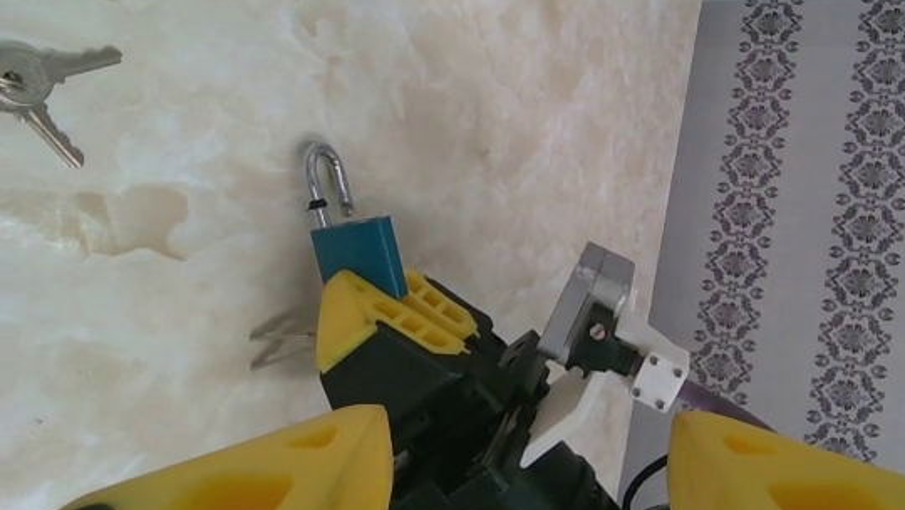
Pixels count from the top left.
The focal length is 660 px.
- How far does the hand have to reach forward to get level with the teal padlock at (356, 252)?
- Approximately 17.0 centimeters.
- How far does the hand have to reach forward to get level with the keys at (41, 86)?
- Approximately 12.5 centimeters.
- In the wrist camera image, does the gripper need to move up or down to point straight at the keys at (41, 86)?
- Up.
- How far do I need to slide sideways to line up with the teal padlock at (356, 252)?
- 7.3 centimeters to the left.
- State the lateral offset of the keys at (41, 86) with respect to the gripper tips.
- 15.1 centimeters to the left.
